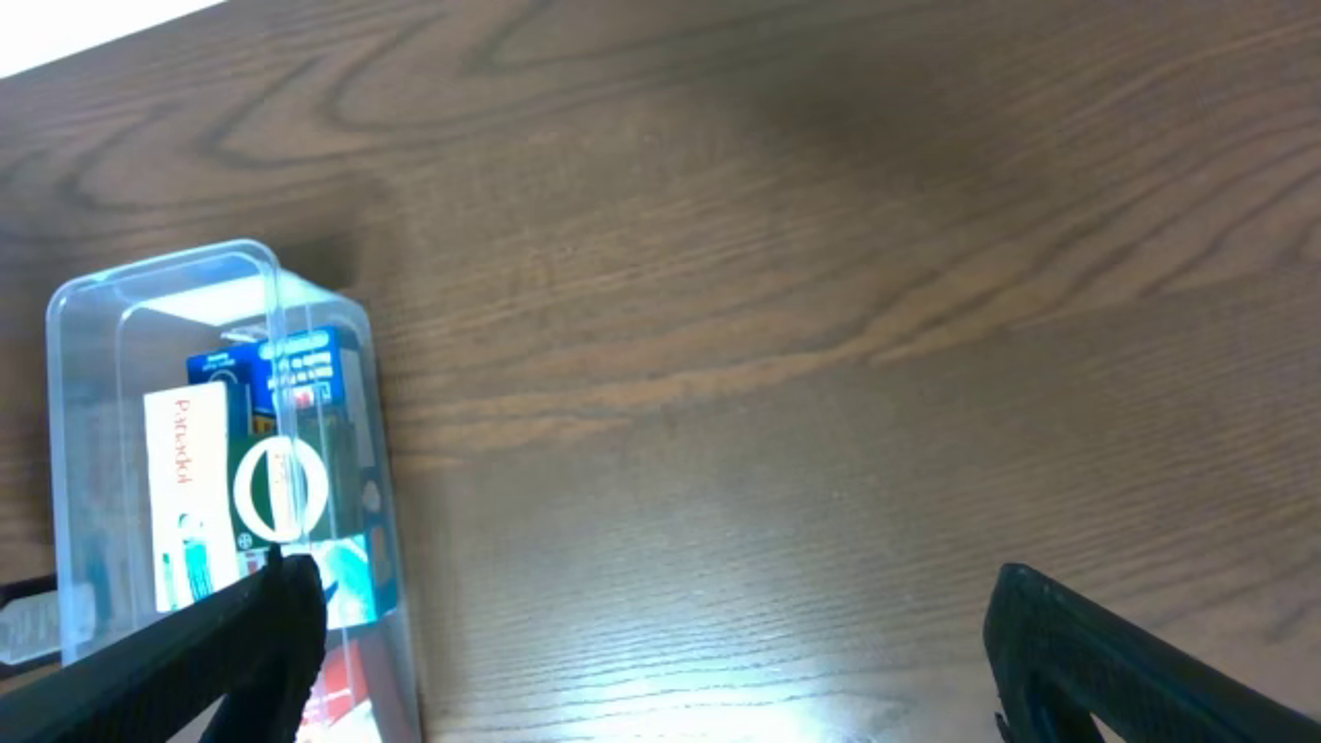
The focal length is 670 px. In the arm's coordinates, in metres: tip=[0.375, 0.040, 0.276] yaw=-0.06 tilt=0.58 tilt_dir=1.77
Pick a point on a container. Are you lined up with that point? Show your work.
Container: at (186, 327)
Spot straight below the gripper: (740, 496)
Offset right in the picture ≈ -0.331 m
Offset up in the picture ≈ 0.096 m
Picture right, in the arm's axes = (cos(yaw), sin(yaw)) = (cos(-0.06), sin(-0.06)) = (0.998, -0.060)
Picture up, in the arm's axes = (-sin(yaw), cos(yaw)) = (0.060, 0.998)
Move = offset right × picture right + offset up × picture up = -0.331 × (0.998, -0.060) + 0.096 × (0.060, 0.998) = (-0.325, 0.116) m
Goal = tip + move = (0.375, 0.040) + (-0.325, 0.116) = (0.050, 0.156) m
Length of the move = √((-0.325)² + 0.116²) = 0.345 m
Lined up (within 0.02 m)? 0.345 ≥ 0.02, so no
